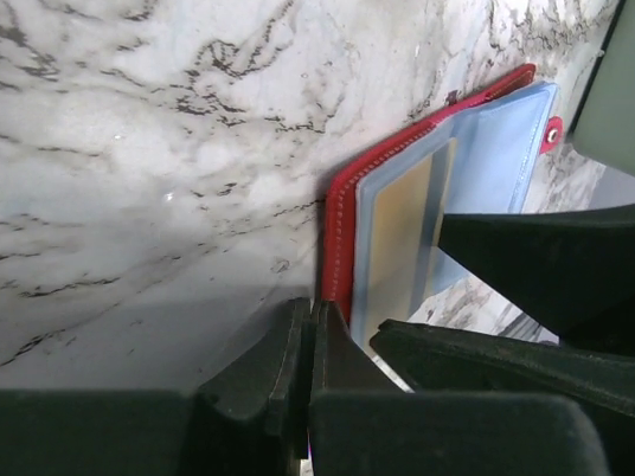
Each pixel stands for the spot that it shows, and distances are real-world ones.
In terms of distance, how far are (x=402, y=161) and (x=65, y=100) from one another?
0.105 metres

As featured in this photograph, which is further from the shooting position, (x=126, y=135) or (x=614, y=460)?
(x=614, y=460)

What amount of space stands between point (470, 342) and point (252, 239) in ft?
0.228

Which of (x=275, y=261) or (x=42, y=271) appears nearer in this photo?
(x=42, y=271)

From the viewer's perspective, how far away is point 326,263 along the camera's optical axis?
151 millimetres

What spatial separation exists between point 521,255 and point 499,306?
27.0cm

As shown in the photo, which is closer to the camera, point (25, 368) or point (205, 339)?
point (25, 368)

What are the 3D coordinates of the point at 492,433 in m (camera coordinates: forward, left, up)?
(0.031, -0.012, -0.014)

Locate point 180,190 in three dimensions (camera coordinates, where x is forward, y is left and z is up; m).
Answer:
(0.099, 0.029, 0.010)

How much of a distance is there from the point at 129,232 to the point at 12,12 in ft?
0.136

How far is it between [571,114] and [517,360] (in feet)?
0.943

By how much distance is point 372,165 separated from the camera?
14.5 centimetres

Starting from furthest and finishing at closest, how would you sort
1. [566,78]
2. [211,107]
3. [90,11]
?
[566,78] → [211,107] → [90,11]

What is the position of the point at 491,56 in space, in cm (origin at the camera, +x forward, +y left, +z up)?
(19.1, -7.2, 7.5)

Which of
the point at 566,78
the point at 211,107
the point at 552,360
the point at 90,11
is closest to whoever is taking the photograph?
the point at 90,11

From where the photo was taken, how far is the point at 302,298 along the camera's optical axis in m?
0.154

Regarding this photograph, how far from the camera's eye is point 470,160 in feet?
0.658

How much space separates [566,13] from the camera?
0.797 ft

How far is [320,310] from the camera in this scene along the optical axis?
128 millimetres

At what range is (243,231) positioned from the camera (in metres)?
0.119

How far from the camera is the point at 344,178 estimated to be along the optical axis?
0.453 feet

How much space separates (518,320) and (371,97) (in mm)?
520

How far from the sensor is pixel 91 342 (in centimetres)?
9.7
